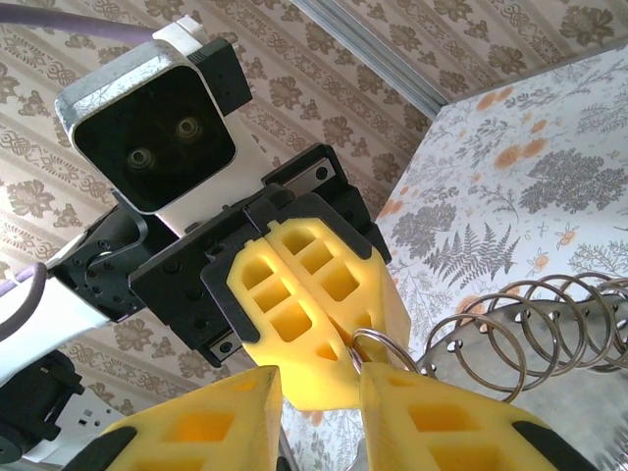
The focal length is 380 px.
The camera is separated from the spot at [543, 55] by 60.0 cm.
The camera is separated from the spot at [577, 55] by 55.0 cm.
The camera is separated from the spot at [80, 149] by 10.7 cm.
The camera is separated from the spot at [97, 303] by 25.4 cm.
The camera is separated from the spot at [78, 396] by 40.3 cm.
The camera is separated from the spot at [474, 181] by 58.0 cm.
